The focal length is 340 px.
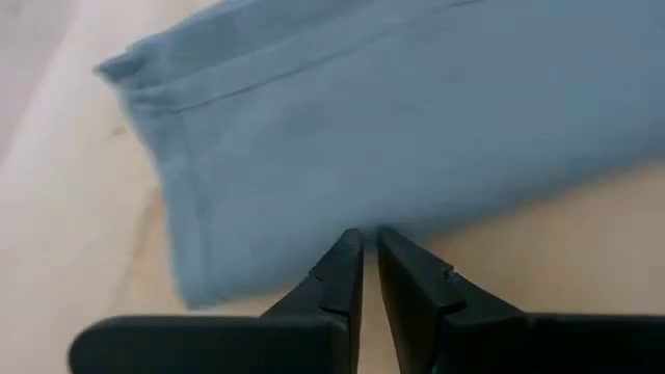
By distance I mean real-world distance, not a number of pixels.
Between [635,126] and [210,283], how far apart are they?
16.3cm

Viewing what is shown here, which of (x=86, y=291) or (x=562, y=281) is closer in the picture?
(x=562, y=281)

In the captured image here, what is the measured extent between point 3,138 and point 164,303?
4.77 inches

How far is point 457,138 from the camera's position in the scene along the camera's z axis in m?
0.123

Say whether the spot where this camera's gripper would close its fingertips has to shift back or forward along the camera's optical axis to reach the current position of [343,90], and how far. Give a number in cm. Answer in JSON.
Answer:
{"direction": "forward", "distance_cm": 2.5}

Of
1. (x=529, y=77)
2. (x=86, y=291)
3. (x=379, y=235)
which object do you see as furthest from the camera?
(x=86, y=291)

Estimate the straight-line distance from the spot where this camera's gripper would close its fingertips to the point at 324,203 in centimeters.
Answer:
2.8

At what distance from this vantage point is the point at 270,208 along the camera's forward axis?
0.132 metres

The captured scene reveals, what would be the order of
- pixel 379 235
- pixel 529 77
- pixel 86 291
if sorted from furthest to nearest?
pixel 86 291, pixel 529 77, pixel 379 235

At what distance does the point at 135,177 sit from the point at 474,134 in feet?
0.464

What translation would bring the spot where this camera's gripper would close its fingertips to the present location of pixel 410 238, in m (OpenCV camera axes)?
(0.017, -0.002, 0.013)

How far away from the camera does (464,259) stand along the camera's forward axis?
0.391ft

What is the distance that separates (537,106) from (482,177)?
3.3cm

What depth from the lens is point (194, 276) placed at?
0.431 ft

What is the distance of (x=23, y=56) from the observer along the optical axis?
16.9 cm

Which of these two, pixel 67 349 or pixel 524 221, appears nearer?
pixel 524 221

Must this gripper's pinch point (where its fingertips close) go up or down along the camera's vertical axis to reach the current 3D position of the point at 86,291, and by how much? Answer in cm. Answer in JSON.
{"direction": "down", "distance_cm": 2.4}

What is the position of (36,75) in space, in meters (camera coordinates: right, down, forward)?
(-0.149, -0.057, 0.166)

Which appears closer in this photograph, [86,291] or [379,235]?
[379,235]

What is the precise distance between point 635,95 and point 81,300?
0.230 meters

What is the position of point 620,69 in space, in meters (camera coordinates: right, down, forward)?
(0.101, -0.043, 0.117)

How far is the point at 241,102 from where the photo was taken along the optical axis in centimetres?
14.2

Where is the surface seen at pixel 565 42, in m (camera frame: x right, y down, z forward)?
(0.085, -0.055, 0.123)

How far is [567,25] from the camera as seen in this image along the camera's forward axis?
0.124 meters

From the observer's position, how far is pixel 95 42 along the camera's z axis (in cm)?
16.2

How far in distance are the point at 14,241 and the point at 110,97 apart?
0.080 m

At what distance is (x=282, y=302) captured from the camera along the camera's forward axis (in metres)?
0.062
